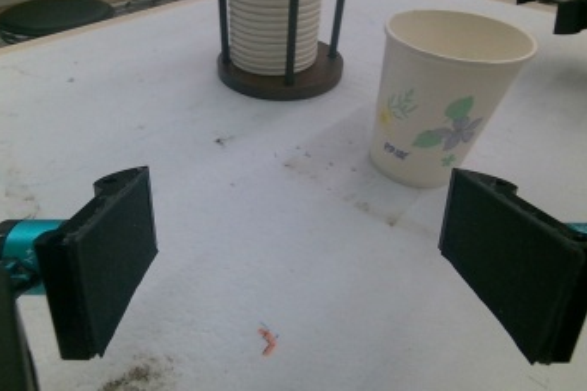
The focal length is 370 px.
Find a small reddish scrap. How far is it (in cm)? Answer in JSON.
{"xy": [270, 342], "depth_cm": 14.8}
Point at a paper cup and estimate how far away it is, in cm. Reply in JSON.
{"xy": [450, 96], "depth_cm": 17.3}
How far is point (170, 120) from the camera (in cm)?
26.5
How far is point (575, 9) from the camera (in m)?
0.294
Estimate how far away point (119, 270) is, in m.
0.081
